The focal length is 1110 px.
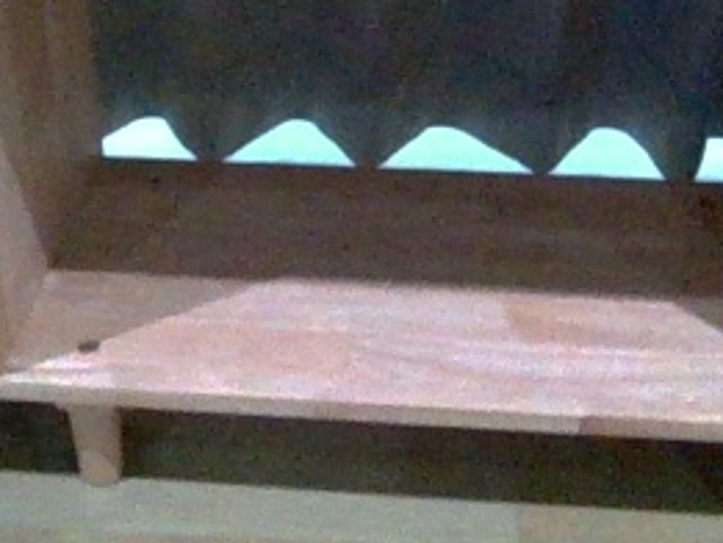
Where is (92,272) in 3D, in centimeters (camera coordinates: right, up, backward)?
(-19.4, 0.0, -79.0)

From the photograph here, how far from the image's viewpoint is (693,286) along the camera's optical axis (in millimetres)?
810

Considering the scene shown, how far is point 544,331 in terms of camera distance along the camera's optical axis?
2.547 ft

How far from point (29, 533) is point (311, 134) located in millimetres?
380

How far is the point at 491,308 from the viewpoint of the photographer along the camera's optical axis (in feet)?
2.601

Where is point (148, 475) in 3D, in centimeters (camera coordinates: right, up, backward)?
(-15.3, -14.4, -79.2)

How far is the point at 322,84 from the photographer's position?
89.9cm

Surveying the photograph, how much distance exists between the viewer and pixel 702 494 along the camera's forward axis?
799mm

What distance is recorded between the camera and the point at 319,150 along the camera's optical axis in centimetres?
91.7

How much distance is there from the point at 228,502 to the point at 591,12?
46.6 cm

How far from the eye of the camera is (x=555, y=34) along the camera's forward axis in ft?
2.862

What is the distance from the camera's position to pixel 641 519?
0.786m

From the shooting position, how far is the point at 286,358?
0.748 m

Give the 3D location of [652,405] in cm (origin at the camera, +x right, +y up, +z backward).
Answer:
(18.4, -8.4, -72.2)
